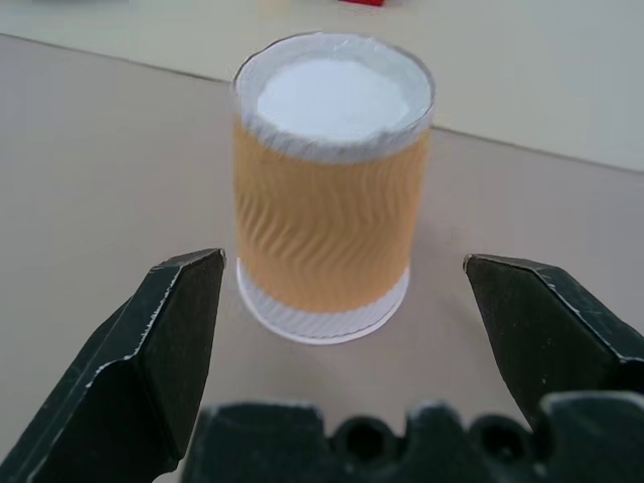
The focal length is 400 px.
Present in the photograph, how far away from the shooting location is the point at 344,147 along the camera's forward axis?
101 millimetres

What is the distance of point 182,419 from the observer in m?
0.07

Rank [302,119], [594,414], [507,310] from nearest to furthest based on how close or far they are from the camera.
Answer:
1. [594,414]
2. [507,310]
3. [302,119]

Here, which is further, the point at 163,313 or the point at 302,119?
the point at 302,119

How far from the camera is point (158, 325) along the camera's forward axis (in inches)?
2.43

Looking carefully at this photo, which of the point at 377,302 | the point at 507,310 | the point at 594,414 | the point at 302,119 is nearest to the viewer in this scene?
the point at 594,414

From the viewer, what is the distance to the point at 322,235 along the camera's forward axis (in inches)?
4.67

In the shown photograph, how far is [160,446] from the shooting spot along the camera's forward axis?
0.211ft

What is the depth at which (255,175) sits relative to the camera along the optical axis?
4.52 inches

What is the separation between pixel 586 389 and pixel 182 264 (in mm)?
72

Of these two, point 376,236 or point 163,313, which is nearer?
point 163,313

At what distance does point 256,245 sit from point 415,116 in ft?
0.21

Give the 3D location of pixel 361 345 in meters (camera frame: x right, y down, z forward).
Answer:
(0.017, 0.041, 0.154)

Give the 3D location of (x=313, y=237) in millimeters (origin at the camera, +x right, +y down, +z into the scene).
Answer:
(-1, -1, 119)

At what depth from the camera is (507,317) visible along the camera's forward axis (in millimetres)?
84

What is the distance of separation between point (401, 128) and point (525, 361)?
6.6 cm

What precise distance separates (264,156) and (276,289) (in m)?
0.05

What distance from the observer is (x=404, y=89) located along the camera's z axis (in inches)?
4.77

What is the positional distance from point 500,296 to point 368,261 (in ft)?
0.16

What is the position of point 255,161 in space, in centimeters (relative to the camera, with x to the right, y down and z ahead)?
(-1.7, -2.2, 11.2)

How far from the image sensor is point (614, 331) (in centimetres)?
6.1

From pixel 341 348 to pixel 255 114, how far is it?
0.09m

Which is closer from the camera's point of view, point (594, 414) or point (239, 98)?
point (594, 414)
